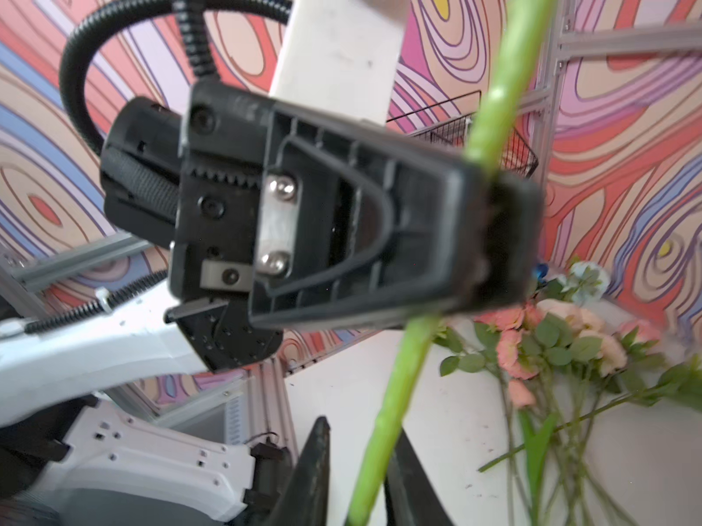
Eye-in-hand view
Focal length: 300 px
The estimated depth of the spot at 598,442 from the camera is 44.6 cm.
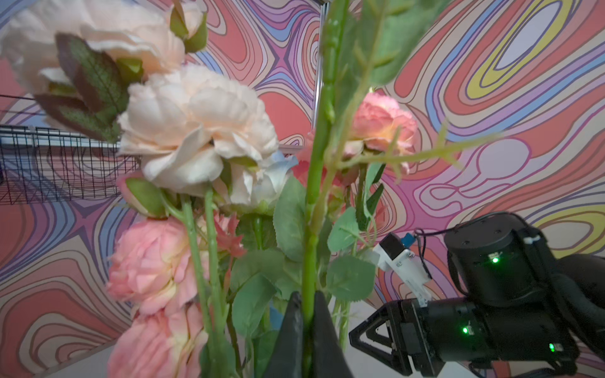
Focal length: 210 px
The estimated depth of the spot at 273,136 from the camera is 12.4 cm.
